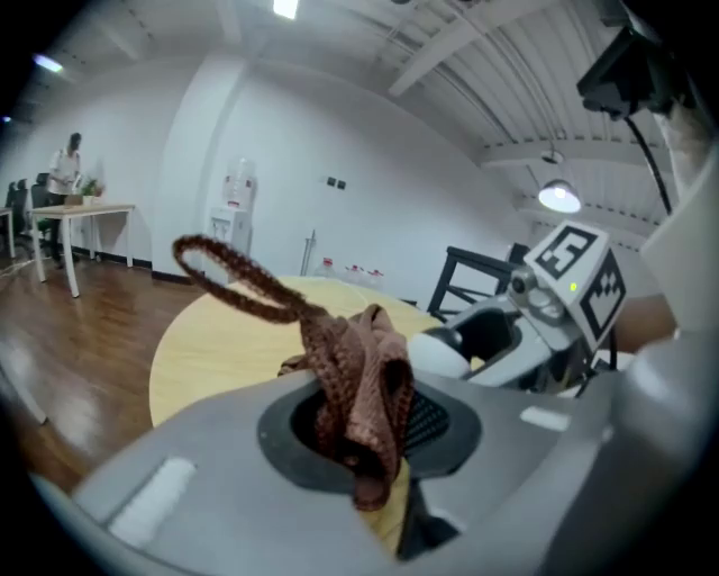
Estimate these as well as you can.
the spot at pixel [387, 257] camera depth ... 7.2 ft
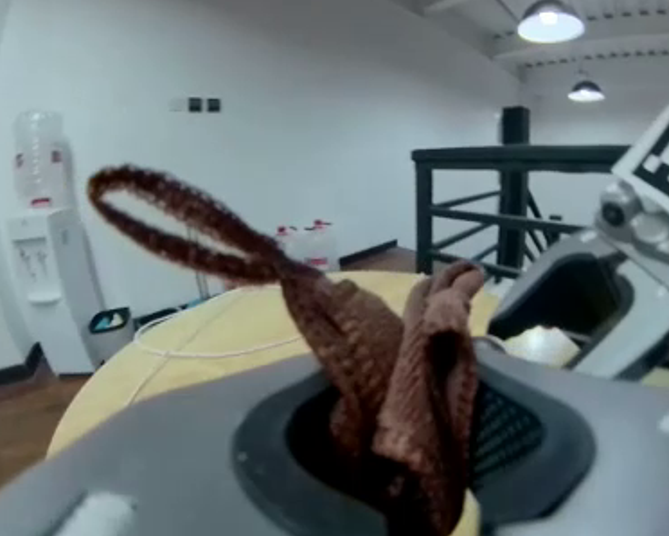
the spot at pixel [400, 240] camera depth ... 9.2 ft
